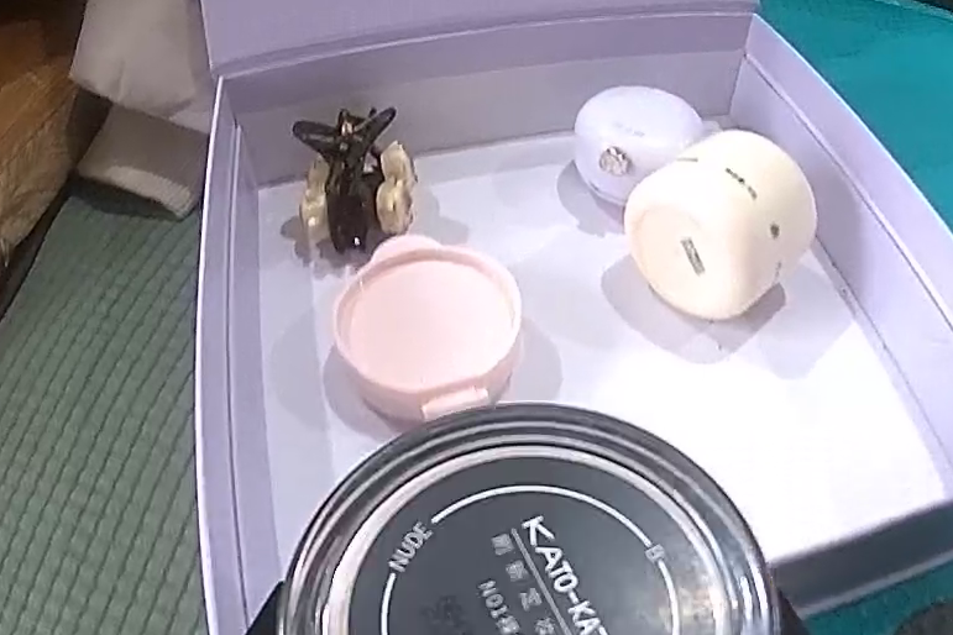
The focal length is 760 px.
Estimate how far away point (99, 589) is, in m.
0.202
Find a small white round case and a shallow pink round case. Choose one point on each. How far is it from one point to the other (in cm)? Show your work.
Small white round case: pixel (628, 143), depth ≈ 25.6 cm
Shallow pink round case: pixel (424, 340), depth ≈ 22.3 cm
Difference across the image ≈ 9.7 cm
Depth difference = 25.6 − 22.3 = 3.3 cm
Straight-line distance = √(difference across the image² + depth difference²) = √(9.7² + 3.3²) = 10.2 cm
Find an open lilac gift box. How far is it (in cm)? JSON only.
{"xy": [875, 243], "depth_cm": 24.4}
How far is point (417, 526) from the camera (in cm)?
9.8
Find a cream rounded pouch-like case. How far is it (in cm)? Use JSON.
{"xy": [722, 224], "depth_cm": 21.5}
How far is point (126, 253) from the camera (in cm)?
27.8
